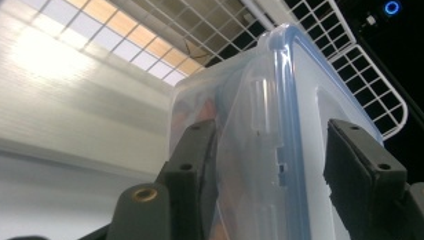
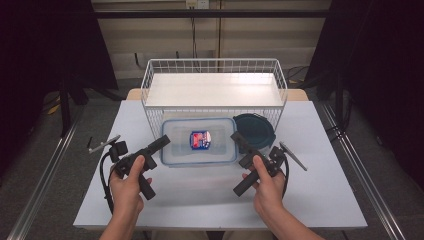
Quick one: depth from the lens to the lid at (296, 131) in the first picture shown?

8.5 cm

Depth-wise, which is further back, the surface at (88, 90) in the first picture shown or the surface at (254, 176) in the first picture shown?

The surface at (88, 90) in the first picture shown

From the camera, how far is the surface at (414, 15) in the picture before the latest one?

125.0 cm

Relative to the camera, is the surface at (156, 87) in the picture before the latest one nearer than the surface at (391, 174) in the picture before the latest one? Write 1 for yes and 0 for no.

0

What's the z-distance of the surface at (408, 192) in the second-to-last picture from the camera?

6.4 cm

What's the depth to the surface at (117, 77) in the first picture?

33.9 cm

